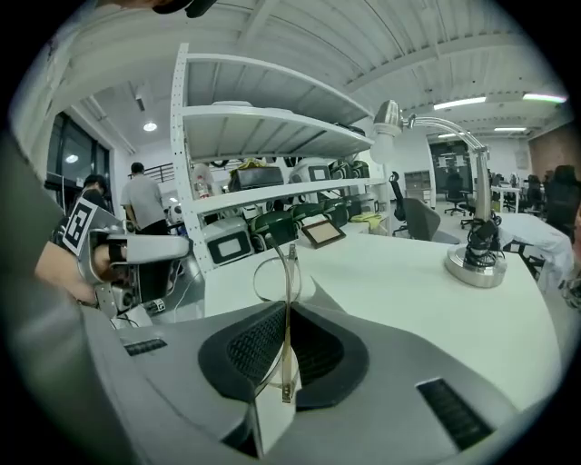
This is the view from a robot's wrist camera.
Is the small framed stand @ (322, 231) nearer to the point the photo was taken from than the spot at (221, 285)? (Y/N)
N.
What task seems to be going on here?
The gripper seems to be handling a thin, wire-framed object that looks like a pair of glasses over the table.
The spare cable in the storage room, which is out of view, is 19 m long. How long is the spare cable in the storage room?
The spare cable is 19 m long.
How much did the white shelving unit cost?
Can't tell from the photo.
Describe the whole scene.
A gripper with dark fingers is held over a white table in a bright, open workspace. Behind the table is a white metal shelving unit holding various items, and a silver stand with a curved arm is on the right. A couple of people are on the left, with office chairs in the background.
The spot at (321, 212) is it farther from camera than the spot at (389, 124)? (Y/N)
Y.
